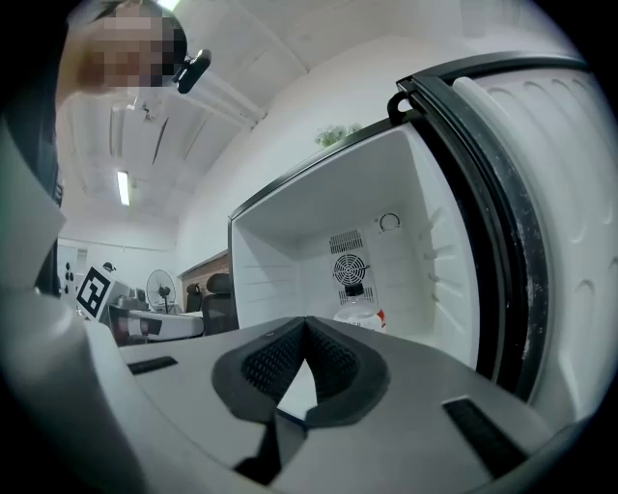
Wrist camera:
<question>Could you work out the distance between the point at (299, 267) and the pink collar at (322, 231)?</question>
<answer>Not visible</answer>
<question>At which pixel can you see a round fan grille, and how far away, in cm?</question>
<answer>(348, 269), 37.0 cm</answer>
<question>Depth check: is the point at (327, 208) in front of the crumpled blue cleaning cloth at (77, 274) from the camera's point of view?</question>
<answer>Crumpled blue cleaning cloth not visible</answer>
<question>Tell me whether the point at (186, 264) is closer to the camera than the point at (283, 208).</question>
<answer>No</answer>
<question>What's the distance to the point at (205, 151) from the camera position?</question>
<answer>Approx. 185.7 cm</answer>
